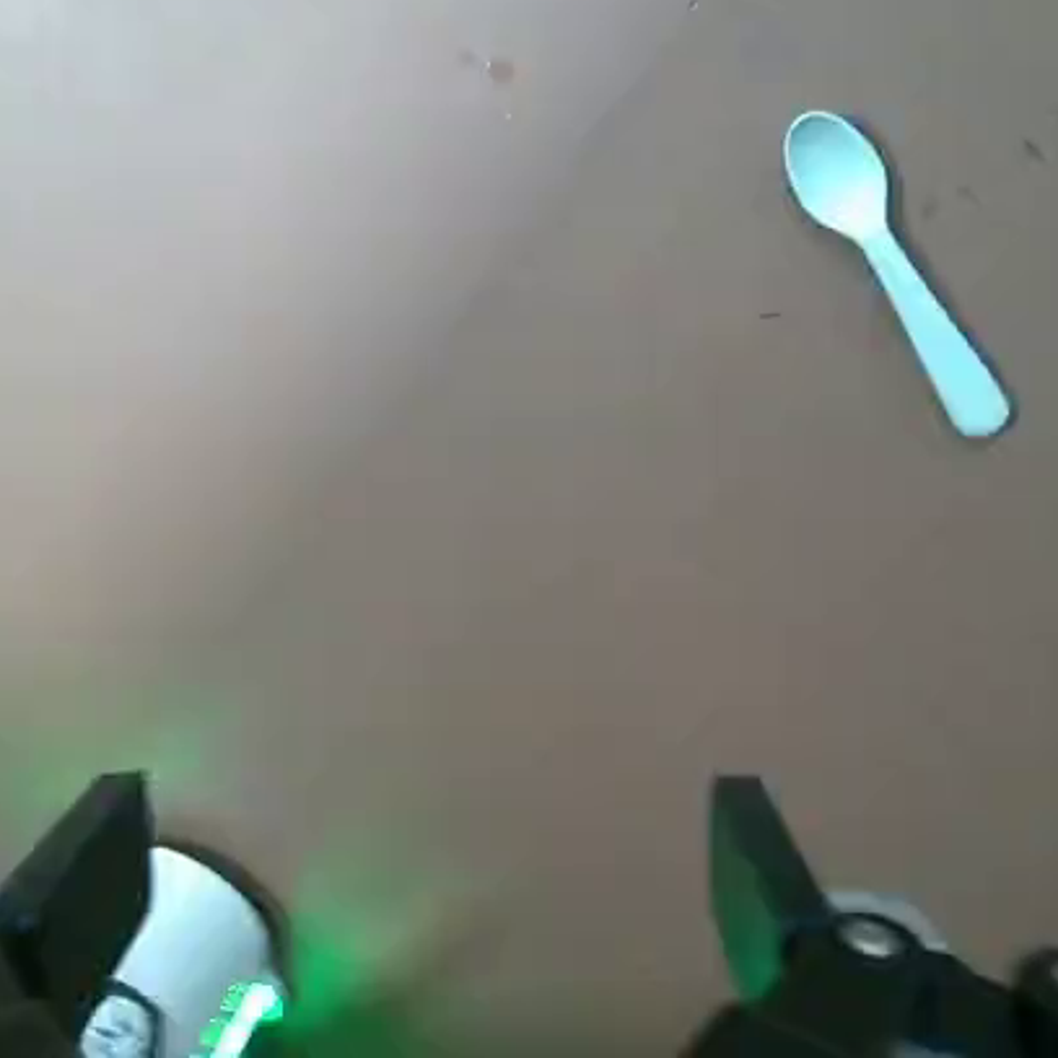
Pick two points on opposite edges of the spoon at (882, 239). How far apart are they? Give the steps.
Real size ≈ 15.7 cm
Edge pixels: (799, 120), (1008, 420)
Size in pixels = √((1008 − 799)² + (420 − 120)²) = 366 px
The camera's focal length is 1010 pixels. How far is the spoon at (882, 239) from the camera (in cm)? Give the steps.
Depth = focal length × real size ÷ size in pixels = 1010 × 15.7 ÷ 366 = 43.3 cm
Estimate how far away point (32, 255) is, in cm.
51.6
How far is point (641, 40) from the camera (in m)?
0.409
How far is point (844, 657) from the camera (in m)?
0.495
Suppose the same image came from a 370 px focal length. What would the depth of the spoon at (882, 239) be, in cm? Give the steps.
Depth = focal length × real size ÷ size in pixels = 370 × 15.7 ÷ 366 = 15.9 cm
